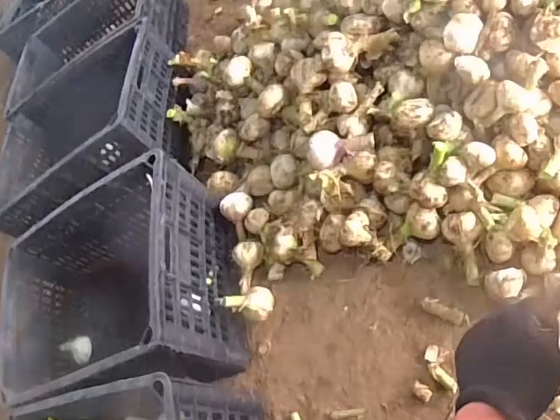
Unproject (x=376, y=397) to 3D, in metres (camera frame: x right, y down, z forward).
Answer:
(0.131, 0.265, 0.666)

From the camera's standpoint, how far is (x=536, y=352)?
30.8 centimetres

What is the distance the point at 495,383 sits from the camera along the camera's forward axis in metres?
0.309

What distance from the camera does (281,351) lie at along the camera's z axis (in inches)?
30.26

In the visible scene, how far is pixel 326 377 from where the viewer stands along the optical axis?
713mm

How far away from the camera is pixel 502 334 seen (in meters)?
0.330

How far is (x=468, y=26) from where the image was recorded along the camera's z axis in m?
0.634

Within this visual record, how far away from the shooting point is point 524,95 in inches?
24.07

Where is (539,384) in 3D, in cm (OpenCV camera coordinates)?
(17.8, 12.1, 29.8)

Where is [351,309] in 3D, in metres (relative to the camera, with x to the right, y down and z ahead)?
(0.108, 0.149, 0.737)

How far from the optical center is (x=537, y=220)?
59.9cm

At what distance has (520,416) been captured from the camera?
0.946ft
